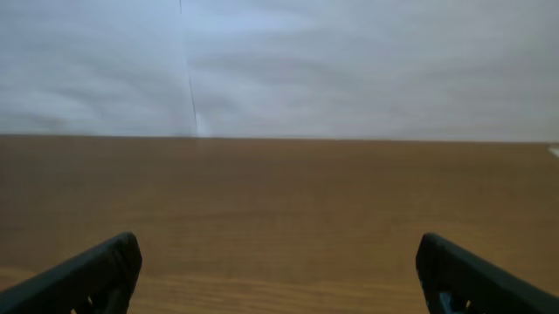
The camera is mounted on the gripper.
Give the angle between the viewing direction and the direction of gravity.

62°.

